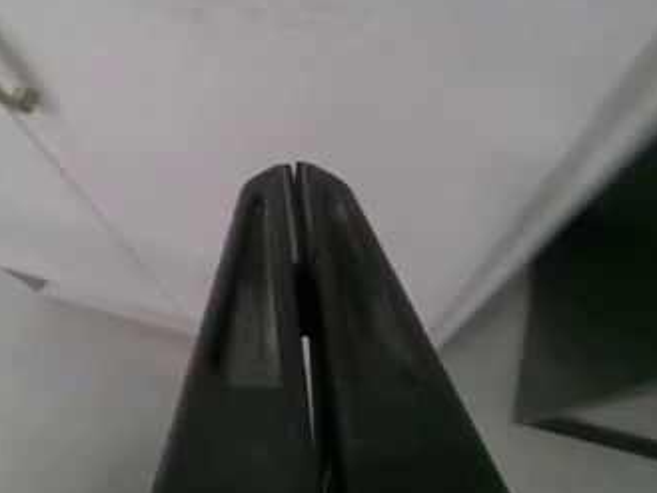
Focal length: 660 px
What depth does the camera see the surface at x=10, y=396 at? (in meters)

0.994 meters

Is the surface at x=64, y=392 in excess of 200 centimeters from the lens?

No

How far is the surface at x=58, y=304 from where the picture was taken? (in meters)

1.035 meters

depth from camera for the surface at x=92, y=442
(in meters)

0.974 meters

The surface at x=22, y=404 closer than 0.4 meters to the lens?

No

